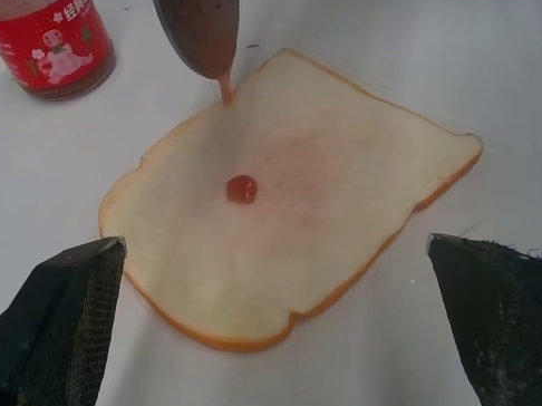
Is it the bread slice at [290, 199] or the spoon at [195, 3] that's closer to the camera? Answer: spoon
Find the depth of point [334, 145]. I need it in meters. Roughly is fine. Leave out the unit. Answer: 0.19
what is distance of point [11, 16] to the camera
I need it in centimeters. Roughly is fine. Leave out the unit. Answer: 20
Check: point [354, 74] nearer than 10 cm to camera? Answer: no
